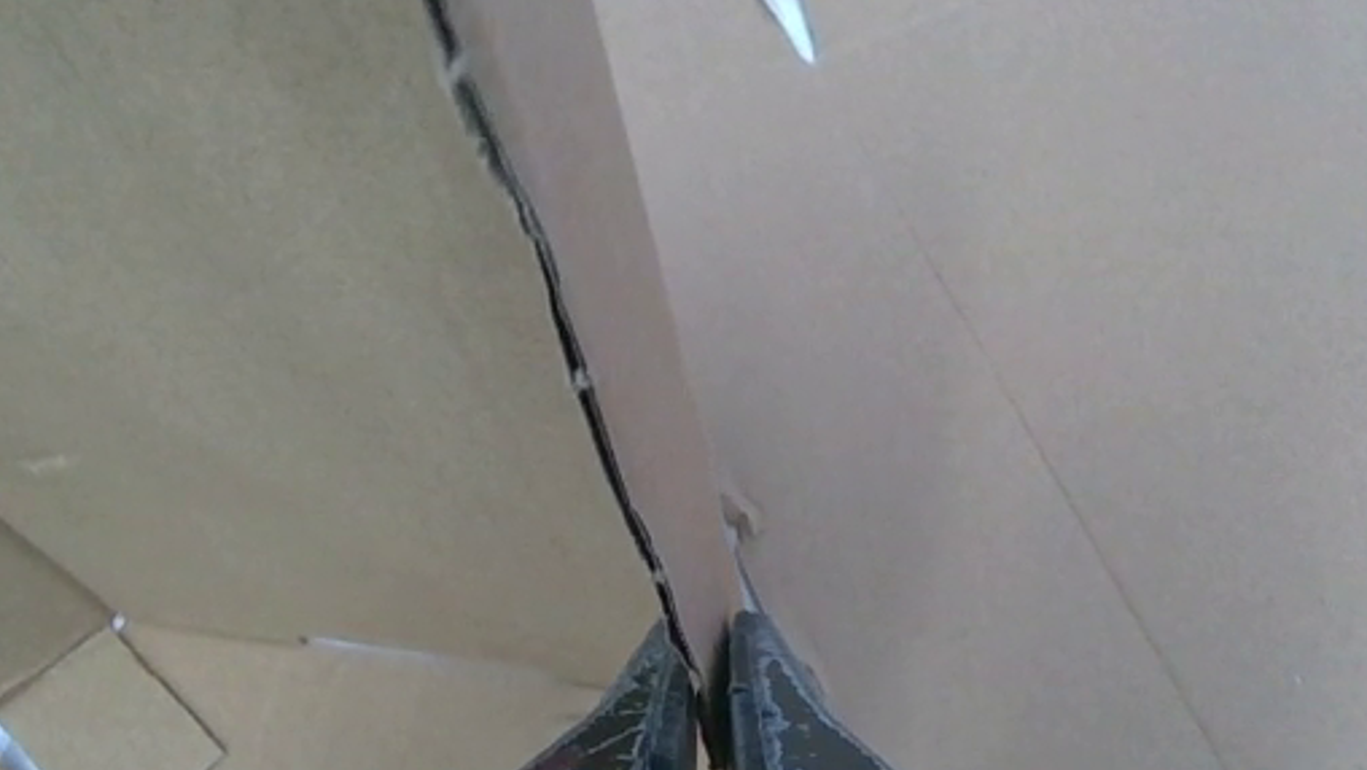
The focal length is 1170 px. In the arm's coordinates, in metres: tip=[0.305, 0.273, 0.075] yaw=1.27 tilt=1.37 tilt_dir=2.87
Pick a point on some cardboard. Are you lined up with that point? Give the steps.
Cardboard: at (711, 674)
Where the gripper would land, going straight down: (714, 639)
Error right in the image ≈ 0.004 m
Error up in the image ≈ -0.011 m
Image right, in the arm's axes = (cos(yaw), sin(yaw)) = (cos(1.27), sin(1.27)) = (0.296, 0.955)
Image up, in the arm's axes = (-sin(yaw), cos(yaw)) = (-0.955, 0.296)
Move = error right × image right + error up × image up = 0.004 × (0.296, 0.955) + (-0.011) × (-0.955, 0.296) = (0.012, 0.001) m
Goal = tip + move = (0.305, 0.273) + (0.012, 0.001) = (0.317, 0.274) m
Distance to move = √(0.012² + 0.001²) = 0.012 m
Lined up (within 0.02 m)? 0.012 < 0.02, so yes
